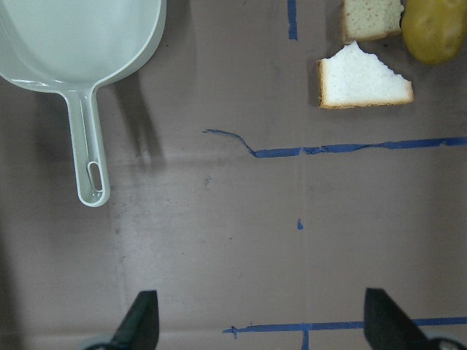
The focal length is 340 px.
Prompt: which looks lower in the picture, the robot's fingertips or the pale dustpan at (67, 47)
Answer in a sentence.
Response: The robot's fingertips are lower in the picture.

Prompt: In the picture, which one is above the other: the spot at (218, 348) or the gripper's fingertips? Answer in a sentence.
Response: The gripper's fingertips appear above the spot at (218, 348) in the picture.

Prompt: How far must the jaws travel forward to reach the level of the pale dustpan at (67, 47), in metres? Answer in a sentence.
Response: Only counting the approach direction, the pale dustpan at (67, 47) is forward of the fingertip plane by 0.280 metres.

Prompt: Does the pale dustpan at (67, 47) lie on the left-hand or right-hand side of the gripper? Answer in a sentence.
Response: To bring the tool in line with the pale dustpan at (67, 47), nudge it left.

